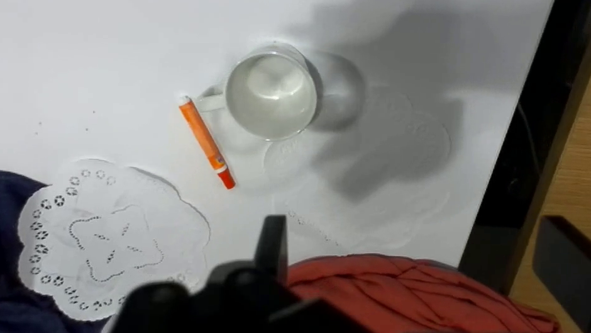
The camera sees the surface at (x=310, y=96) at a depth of 19.4 inches.
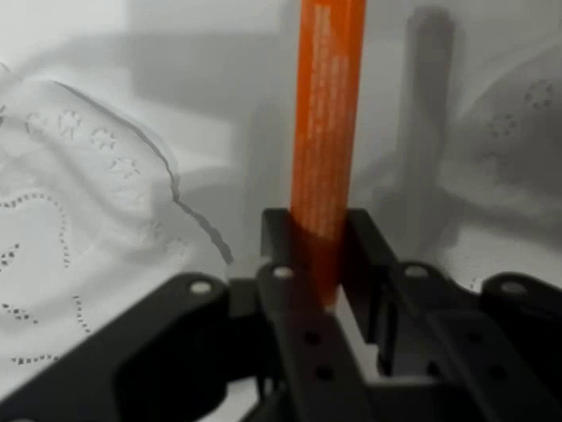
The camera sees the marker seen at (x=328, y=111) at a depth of 5.8 inches.
